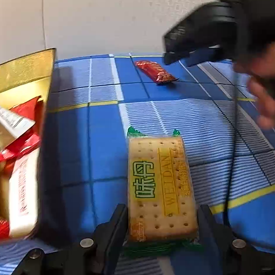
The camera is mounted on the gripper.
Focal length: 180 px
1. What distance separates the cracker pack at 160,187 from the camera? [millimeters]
Approx. 123 mm
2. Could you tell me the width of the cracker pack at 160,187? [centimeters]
Approx. 4.5 cm
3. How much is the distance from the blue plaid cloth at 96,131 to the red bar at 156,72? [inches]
Approx. 5.5 in
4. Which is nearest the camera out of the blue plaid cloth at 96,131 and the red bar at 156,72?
The blue plaid cloth
